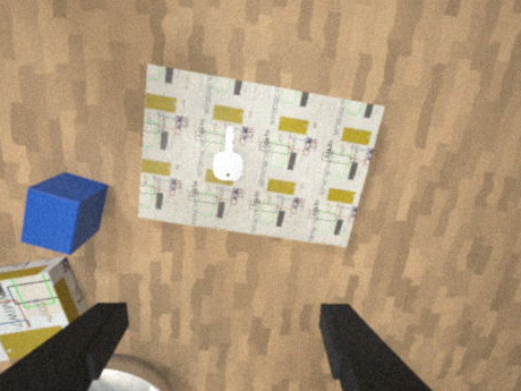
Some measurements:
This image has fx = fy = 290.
<question>Which is the closer one to the gripper tips, the box at pixel [23, 304] or the book? Reply in plain English.</question>
<answer>From the fingertips, the nearer of the box at pixel [23, 304] and the book is the book.</answer>
<question>Which is the closer one to the gripper tips, the block at pixel [62, 212] or the key? Reply in plain English.</question>
<answer>From the fingertips, the nearer of the block at pixel [62, 212] and the key is the key.</answer>
<question>Which is the closer one to the gripper tips, the point at [276, 128] or the point at [433, 71]? Reply in plain English.</question>
<answer>From the fingertips, the nearer of the point at [276, 128] and the point at [433, 71] is the point at [276, 128].</answer>
